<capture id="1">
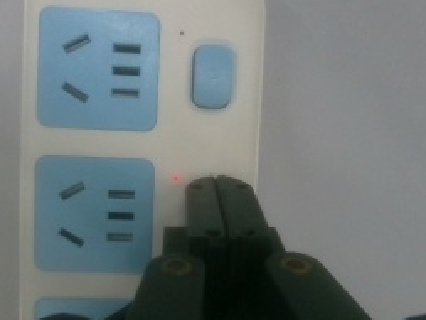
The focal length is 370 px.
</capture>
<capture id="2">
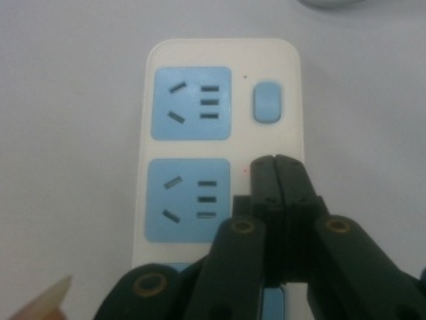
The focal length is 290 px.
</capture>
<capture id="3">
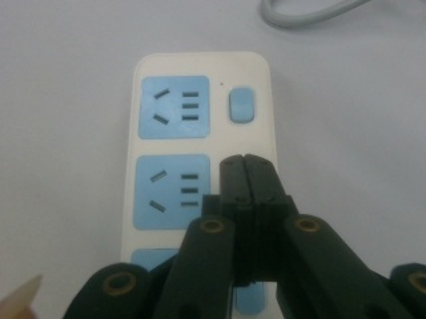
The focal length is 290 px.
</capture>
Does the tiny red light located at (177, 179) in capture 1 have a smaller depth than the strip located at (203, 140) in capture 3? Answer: yep
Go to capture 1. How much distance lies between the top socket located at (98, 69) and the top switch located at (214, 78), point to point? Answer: ~1.3 inches
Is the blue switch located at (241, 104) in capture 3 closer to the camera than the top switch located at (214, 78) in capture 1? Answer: nope
